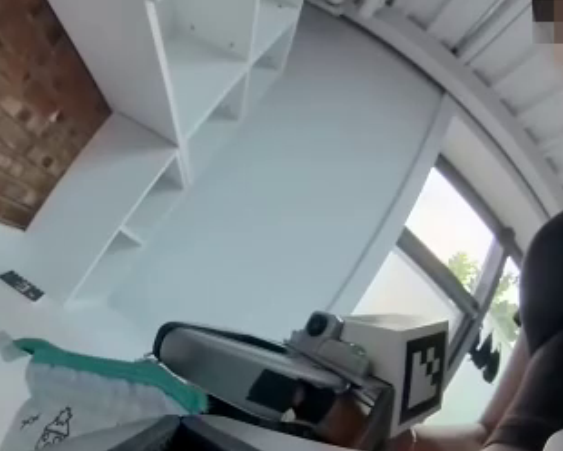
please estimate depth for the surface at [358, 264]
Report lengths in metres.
1.25 m
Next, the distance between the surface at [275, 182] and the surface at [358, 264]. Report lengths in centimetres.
50 cm
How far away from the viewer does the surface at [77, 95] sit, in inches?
23 in
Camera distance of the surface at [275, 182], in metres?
1.17 m
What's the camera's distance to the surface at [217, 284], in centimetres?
101 cm
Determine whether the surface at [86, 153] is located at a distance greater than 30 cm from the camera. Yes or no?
Yes
